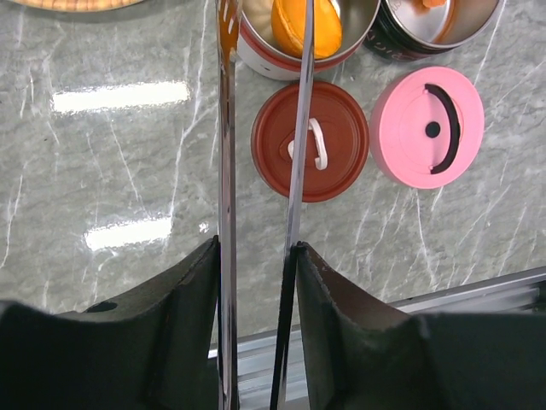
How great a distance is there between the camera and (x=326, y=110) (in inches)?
12.38

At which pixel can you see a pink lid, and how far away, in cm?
[426,127], 33.7 cm

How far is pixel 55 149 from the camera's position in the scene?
0.941 feet

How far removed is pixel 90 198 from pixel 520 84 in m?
0.47

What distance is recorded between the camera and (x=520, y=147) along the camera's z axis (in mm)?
387

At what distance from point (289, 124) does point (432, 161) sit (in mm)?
159

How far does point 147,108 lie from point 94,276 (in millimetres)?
166

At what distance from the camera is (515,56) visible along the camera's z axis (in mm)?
362

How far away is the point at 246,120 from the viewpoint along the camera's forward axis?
0.32m

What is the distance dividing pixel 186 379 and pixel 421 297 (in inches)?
14.84

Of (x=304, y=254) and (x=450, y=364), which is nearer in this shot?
(x=450, y=364)

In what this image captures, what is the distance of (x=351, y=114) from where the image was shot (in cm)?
31.9

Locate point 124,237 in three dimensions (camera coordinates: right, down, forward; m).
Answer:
(-0.140, 0.029, 0.315)

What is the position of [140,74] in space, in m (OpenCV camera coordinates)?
(-0.115, -0.115, 0.289)

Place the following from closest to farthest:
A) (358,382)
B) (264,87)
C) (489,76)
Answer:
(358,382)
(264,87)
(489,76)

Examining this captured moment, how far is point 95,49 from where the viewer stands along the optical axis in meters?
0.28

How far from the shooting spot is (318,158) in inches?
12.50

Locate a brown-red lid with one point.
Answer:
(309, 141)

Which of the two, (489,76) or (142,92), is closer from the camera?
(142,92)
